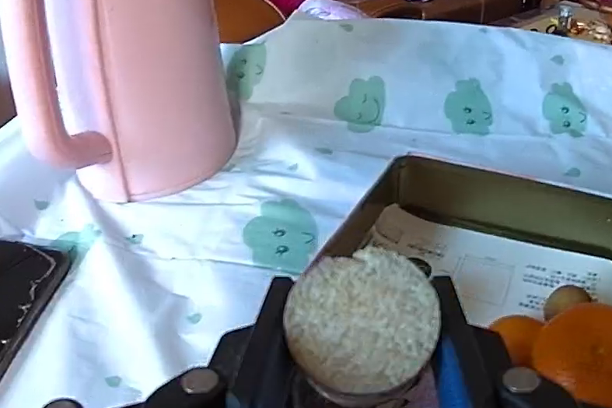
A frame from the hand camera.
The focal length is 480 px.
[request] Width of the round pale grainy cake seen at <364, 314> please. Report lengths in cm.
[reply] 3.2cm
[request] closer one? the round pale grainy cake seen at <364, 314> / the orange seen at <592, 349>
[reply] the round pale grainy cake
